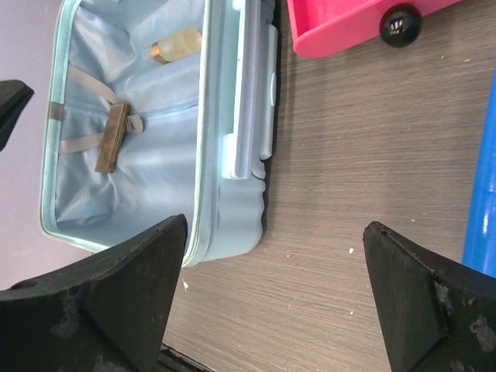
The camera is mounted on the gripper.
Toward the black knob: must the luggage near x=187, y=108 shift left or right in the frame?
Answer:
right
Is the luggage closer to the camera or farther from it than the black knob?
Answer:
farther
